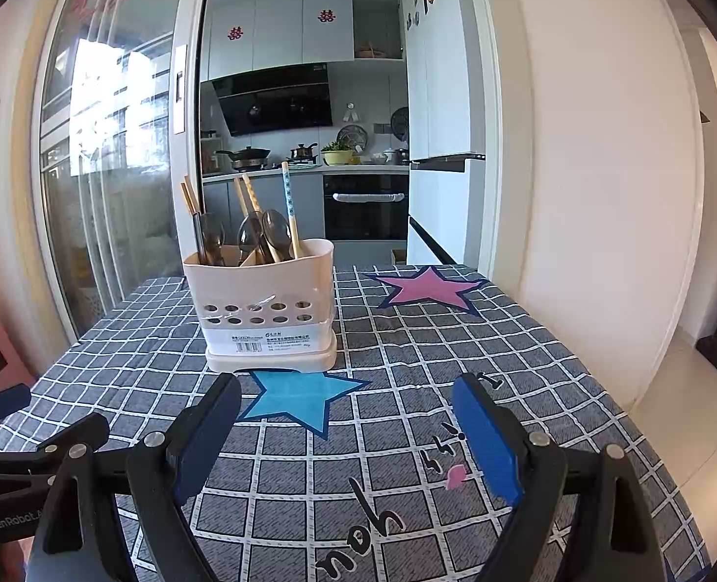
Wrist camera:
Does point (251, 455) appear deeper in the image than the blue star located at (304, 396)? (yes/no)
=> No.
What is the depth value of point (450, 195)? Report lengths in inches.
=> 31in.
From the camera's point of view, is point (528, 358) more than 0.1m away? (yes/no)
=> Yes.
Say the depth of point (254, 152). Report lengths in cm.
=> 199cm.
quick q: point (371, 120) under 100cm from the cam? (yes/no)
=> No.
